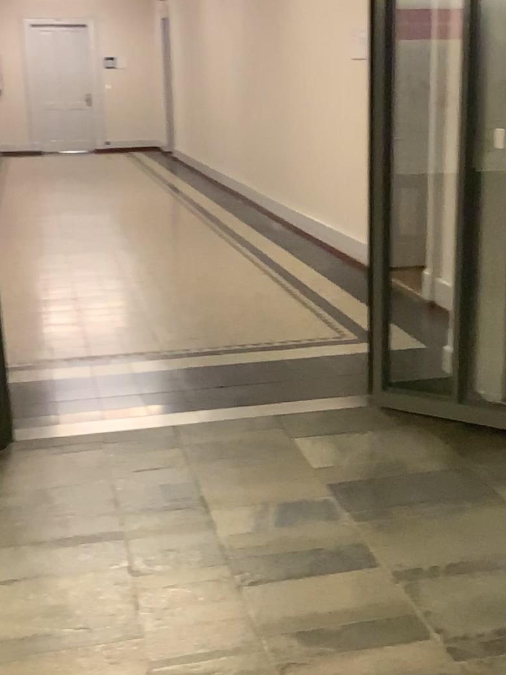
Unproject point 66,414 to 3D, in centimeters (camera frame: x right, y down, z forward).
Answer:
(-80, 33, 449)

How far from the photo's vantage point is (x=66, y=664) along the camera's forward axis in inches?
106

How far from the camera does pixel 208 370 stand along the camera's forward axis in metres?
4.97

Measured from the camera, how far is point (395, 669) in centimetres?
263

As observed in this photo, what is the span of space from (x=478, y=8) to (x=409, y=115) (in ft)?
2.29

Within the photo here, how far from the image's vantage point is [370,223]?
4.40m

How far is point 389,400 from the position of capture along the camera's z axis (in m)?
4.58

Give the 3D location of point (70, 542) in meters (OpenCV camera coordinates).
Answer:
(-0.59, 0.66, 3.38)

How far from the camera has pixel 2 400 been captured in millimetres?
4287

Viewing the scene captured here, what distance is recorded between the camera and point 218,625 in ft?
9.41

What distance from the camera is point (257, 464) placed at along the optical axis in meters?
3.97

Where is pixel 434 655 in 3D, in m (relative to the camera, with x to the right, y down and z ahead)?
(0.47, 0.83, 2.69)

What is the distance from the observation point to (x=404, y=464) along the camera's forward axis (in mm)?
3970
